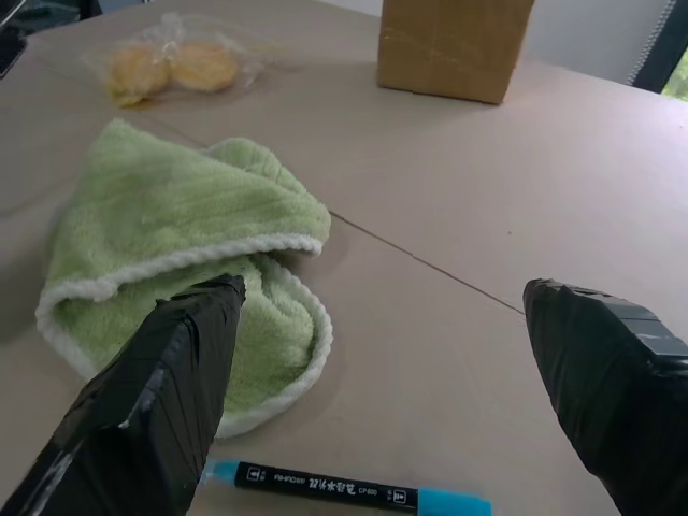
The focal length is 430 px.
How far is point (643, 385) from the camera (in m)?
0.061
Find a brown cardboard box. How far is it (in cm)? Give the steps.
Position in the image: (443, 47)
Endpoints: (380, 37), (518, 52)
Size in the image = sqrt((518 - 380)**2 + (52 - 37)**2) = 139 px
Real size ~ 13.1 cm
Depth = focal length * real size / size in the image = 430 * 13.1 / 139 = 40.5 cm
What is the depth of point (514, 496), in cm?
18.4
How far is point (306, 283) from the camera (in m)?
0.258
